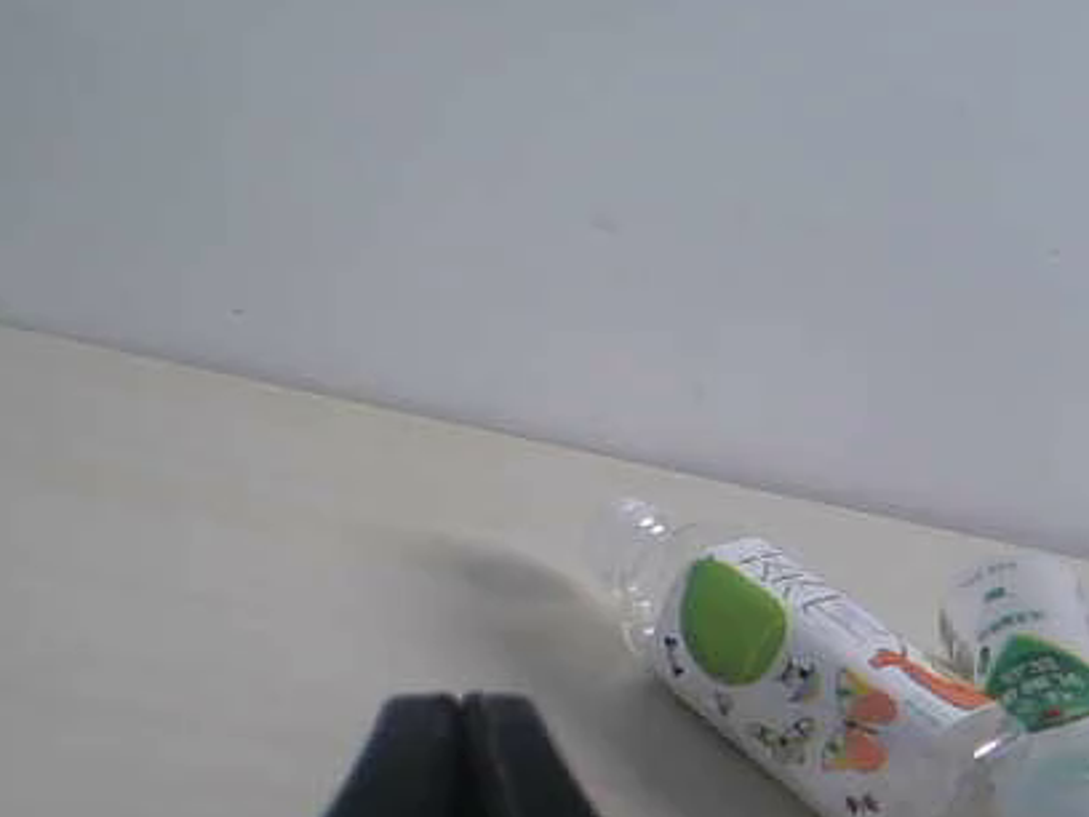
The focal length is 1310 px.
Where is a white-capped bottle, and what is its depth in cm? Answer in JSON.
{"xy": [844, 714], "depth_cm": 44.8}
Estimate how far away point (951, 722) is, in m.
0.428
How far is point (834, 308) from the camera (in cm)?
71.7
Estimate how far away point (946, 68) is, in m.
0.656
